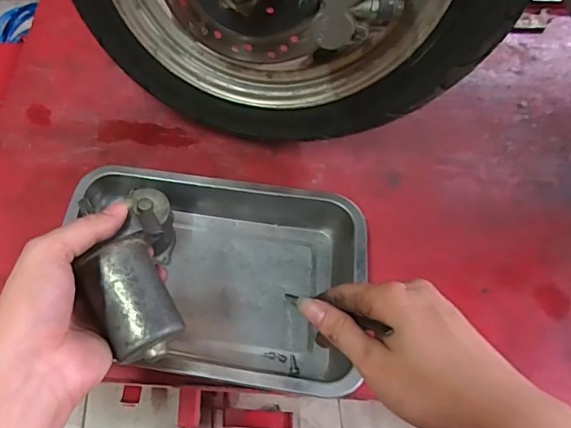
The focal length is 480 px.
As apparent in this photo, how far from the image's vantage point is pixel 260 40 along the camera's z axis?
0.460m

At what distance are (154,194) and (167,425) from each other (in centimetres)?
43.9

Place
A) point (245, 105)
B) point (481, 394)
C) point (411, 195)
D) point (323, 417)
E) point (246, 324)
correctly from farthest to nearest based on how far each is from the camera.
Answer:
1. point (323, 417)
2. point (411, 195)
3. point (245, 105)
4. point (246, 324)
5. point (481, 394)

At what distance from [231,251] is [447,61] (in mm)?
276

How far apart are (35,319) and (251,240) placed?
1.061 feet

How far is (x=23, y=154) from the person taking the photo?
1.785 feet

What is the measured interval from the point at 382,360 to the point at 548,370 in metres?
0.292

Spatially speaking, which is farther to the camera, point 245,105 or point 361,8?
point 245,105

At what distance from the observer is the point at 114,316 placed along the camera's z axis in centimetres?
28.5

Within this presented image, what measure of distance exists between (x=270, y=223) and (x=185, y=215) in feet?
0.319

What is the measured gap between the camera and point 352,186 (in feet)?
1.969

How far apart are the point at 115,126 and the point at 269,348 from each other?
0.332 m

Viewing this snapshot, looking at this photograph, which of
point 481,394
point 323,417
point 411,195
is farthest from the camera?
point 323,417

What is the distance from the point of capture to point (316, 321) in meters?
0.346

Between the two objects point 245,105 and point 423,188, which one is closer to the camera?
point 245,105

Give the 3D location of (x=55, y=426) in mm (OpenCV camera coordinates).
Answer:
(-117, 109, 229)

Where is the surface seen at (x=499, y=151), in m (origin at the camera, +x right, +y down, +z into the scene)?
(0.254, -0.077, 0.655)

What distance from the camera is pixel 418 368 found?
0.293m

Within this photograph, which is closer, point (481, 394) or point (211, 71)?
point (481, 394)

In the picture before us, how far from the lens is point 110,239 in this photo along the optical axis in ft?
0.963

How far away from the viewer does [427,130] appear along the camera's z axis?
25.60 inches

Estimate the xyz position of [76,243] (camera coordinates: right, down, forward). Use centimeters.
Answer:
(-12.1, 1.7, 26.1)

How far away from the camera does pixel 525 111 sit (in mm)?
697
